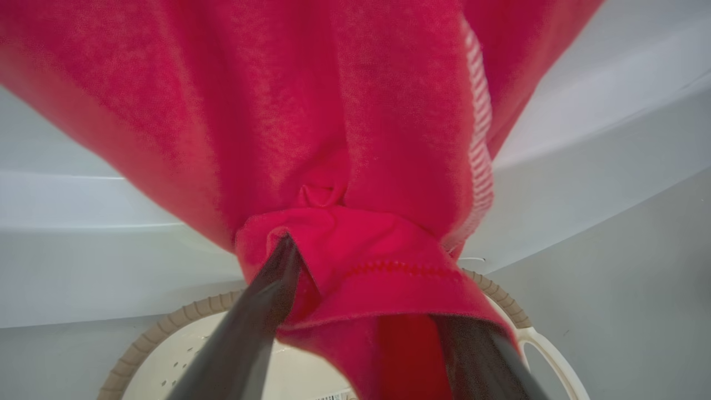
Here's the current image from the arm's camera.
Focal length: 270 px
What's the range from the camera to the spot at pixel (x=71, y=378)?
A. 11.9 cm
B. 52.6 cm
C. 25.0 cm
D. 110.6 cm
C. 25.0 cm

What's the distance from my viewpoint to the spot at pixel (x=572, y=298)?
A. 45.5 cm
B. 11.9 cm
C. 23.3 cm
A. 45.5 cm

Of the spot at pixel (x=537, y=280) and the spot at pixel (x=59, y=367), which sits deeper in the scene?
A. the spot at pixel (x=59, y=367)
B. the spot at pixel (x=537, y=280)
B. the spot at pixel (x=537, y=280)

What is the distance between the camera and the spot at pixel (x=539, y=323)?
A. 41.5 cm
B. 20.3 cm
A. 41.5 cm

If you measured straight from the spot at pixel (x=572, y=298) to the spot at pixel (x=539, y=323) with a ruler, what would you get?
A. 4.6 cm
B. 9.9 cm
B. 9.9 cm

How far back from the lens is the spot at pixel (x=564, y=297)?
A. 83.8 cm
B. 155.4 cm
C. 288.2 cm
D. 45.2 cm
D. 45.2 cm

